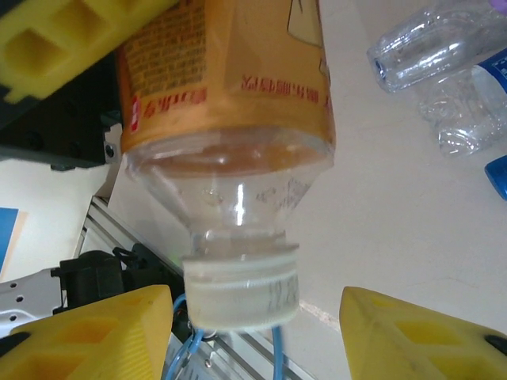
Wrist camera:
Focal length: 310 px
TCP lateral offset to the blue label seen at (488, 65): right 6.2in
Up or down in image to aim the fingers at the blue label seen at (488, 65): up
left or right from the jaws to the blue cap seen at (495, 169): right
the blue label seen at (488, 65) approach-axis distance ahead of gripper: 6.1in
the bottle seen at (449, 32) L/R of the fingertips: right
gripper line to the white cap seen at (249, 294), vertical (wrist cam): up 0.8in
vertical aim offset for the bottle seen at (449, 32), gripper frame: up 2.9in
